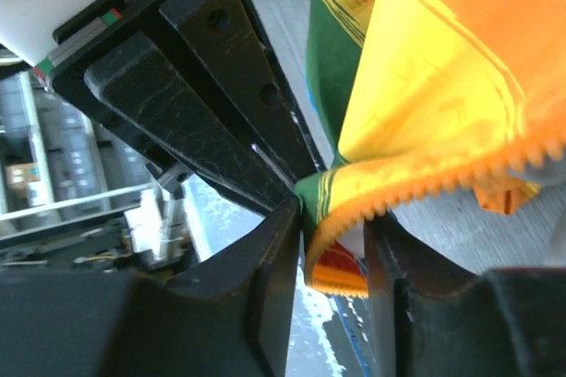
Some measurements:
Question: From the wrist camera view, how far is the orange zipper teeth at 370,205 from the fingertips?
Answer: The distance separating the orange zipper teeth at 370,205 from the fingertips is 0.043 m.

